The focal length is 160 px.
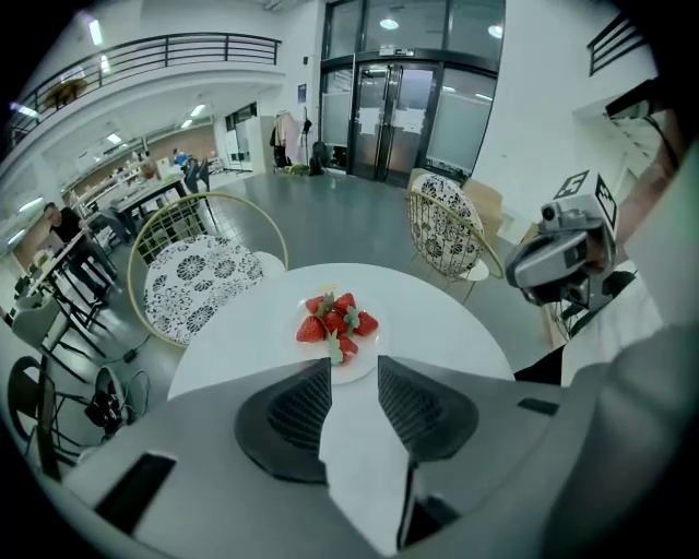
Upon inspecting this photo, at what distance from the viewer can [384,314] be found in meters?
0.237

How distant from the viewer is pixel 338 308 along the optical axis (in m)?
0.215

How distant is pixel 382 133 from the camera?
262.0 centimetres

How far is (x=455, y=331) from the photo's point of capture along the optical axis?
0.232m

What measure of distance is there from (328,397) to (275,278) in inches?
9.02

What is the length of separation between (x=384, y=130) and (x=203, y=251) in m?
3.682

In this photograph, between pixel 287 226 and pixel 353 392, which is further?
pixel 287 226

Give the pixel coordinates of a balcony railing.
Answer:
[164, 49]

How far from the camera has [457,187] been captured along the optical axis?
0.399m

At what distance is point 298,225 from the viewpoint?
1.936 m

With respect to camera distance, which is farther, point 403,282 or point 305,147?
point 305,147

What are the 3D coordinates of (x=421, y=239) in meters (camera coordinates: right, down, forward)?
(0.305, -0.168, 0.676)

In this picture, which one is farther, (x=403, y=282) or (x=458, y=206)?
(x=458, y=206)

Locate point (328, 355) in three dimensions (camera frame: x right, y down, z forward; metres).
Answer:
(-0.028, 0.096, 0.193)

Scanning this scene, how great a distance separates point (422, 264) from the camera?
1.555 m

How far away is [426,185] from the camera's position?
19.19 inches

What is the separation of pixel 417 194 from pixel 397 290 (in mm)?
452

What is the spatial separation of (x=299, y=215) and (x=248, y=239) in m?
0.746
